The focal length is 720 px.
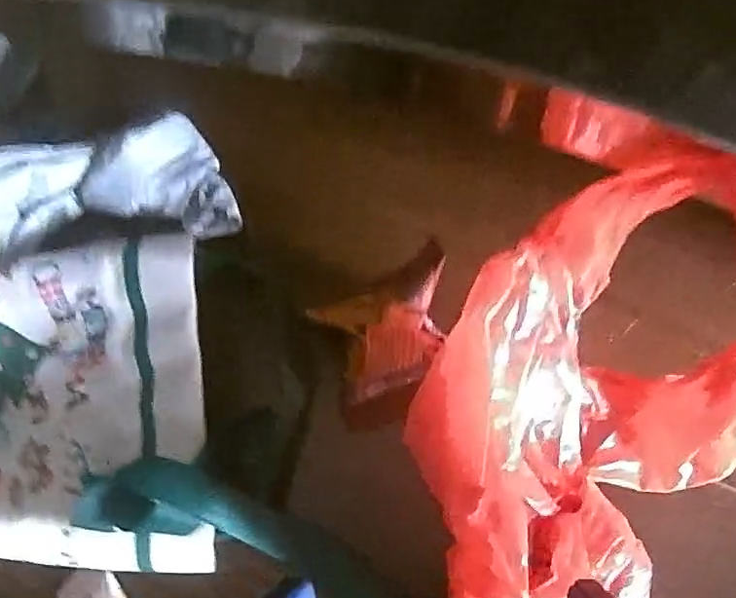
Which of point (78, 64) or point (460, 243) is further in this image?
point (78, 64)

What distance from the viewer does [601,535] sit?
217mm

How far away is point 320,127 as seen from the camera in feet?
1.038

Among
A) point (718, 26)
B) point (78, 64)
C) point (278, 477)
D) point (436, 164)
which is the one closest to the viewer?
point (718, 26)

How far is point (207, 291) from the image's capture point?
0.293 metres

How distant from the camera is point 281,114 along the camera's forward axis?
0.323m

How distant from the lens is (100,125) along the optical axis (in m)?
0.344

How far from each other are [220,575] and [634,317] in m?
0.191

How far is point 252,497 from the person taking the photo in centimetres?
25.5

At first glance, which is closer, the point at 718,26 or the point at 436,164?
the point at 718,26

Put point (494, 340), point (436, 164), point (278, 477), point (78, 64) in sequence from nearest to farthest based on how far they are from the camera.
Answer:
point (494, 340) < point (278, 477) < point (436, 164) < point (78, 64)

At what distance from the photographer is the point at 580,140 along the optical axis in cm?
22.0

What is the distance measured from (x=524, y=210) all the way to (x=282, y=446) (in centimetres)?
13.4

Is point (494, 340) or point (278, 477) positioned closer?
point (494, 340)

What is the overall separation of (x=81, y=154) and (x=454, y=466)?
0.692 feet

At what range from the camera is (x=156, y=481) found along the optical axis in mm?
247

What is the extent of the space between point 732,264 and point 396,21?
0.169m

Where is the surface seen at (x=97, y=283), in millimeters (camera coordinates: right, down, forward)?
(-108, -9, 277)

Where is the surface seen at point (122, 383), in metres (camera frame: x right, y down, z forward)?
(-0.097, 0.030, 0.274)

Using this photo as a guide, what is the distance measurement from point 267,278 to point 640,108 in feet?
0.537

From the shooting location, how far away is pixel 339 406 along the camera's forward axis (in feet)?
0.905

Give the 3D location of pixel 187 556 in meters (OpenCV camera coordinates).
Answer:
(-0.068, 0.092, 0.249)

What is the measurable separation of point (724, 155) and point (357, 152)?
0.530 ft
